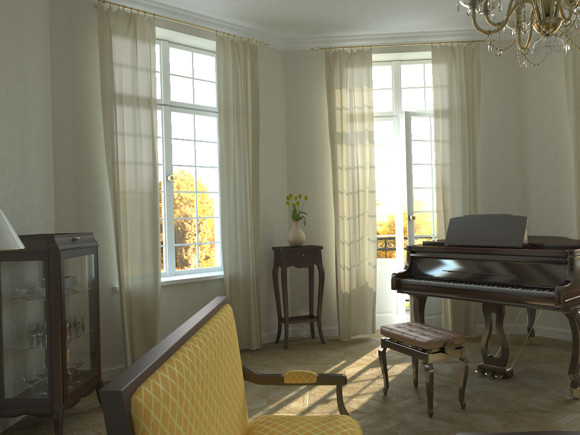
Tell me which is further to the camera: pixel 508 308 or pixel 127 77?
pixel 508 308

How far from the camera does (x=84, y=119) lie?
454 cm

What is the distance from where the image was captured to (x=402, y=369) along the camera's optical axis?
4.74 metres

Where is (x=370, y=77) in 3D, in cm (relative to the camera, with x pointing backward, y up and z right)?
(-589, 164, 94)

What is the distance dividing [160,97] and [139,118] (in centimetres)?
80

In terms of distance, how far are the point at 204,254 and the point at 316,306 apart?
4.94 feet

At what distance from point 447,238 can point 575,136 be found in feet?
6.61

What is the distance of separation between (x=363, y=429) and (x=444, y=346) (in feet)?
2.68

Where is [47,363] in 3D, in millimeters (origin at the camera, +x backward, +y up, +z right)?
(-3344, -975, -1616)

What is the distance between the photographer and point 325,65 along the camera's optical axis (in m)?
5.92

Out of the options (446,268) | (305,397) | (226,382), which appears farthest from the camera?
(446,268)

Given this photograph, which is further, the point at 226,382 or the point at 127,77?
the point at 127,77

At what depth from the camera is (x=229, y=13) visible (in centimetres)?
525

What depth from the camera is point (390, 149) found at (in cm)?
636

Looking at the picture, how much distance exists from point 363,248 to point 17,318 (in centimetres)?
378

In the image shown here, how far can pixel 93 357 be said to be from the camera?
3.83 m

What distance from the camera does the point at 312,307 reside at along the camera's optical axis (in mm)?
5957

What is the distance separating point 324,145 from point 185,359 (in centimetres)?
482

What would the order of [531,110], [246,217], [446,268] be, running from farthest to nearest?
[531,110]
[246,217]
[446,268]

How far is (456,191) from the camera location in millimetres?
5837

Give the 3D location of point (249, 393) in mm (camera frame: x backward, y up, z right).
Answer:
(-4178, -1468, -337)

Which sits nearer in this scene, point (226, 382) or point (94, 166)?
point (226, 382)

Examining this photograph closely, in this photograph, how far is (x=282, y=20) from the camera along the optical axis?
547 centimetres
